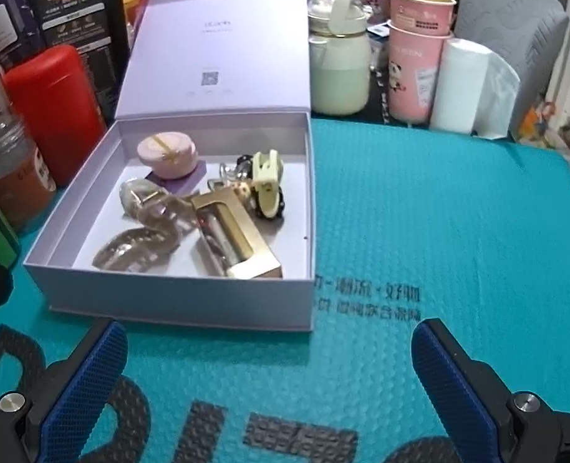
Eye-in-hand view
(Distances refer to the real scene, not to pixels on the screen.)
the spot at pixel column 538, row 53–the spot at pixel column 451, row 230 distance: 378 mm
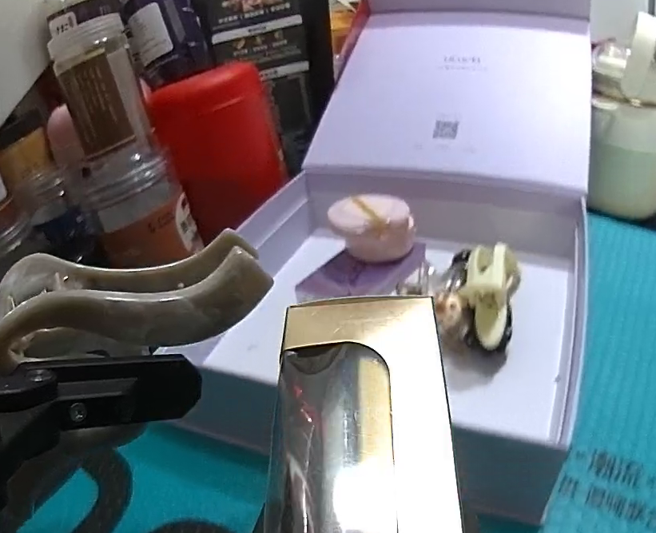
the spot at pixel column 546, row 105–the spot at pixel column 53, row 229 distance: 402 mm
